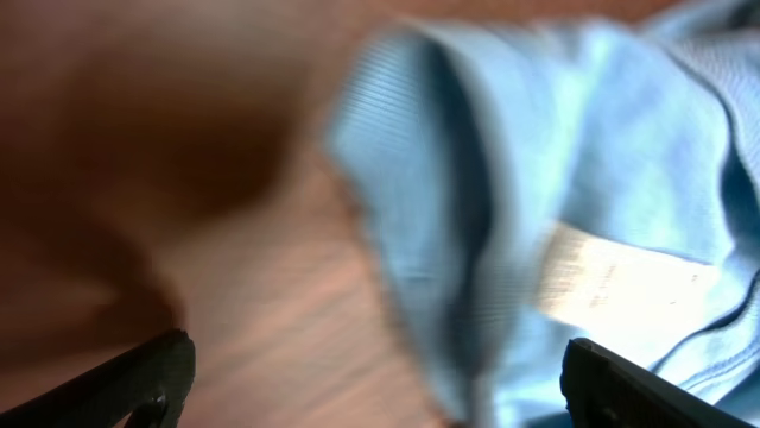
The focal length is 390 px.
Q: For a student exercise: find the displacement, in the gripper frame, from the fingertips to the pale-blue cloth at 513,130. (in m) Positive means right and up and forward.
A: (+0.042, +0.043, +0.050)
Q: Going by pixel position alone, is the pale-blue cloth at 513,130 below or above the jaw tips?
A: above
